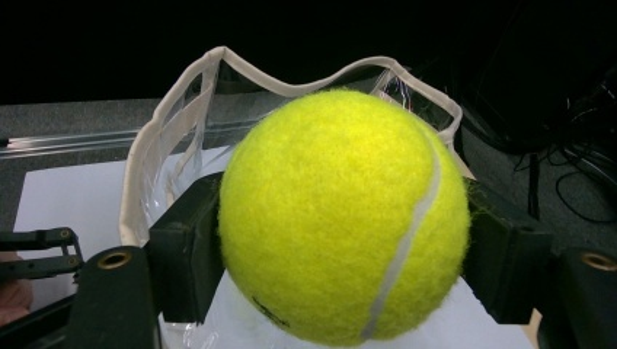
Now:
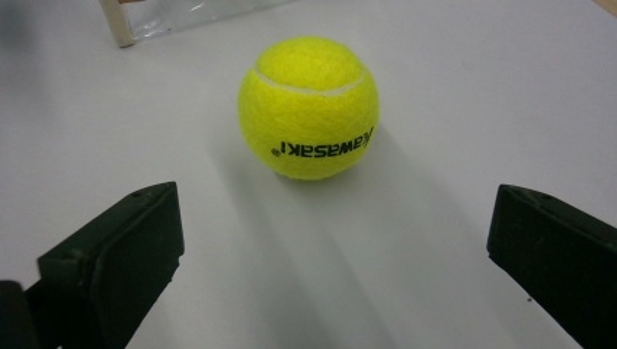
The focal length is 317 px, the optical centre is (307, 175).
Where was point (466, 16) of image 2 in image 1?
out of view
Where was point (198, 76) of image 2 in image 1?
out of view
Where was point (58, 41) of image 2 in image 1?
out of view
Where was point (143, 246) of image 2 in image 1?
on the gripper
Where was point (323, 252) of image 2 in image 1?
out of view
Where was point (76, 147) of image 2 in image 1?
out of view
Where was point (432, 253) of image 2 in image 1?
out of view
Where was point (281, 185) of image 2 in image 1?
out of view
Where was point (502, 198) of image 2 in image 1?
on the gripper
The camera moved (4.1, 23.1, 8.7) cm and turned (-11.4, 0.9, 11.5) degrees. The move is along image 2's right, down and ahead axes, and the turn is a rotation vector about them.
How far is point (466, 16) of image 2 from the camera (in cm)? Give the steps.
In image 1: out of view, so can't triangulate
Depth ≈ 24.0 cm
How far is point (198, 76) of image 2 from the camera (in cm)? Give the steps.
In image 1: out of view, so can't triangulate
Depth ≈ 20.3 cm
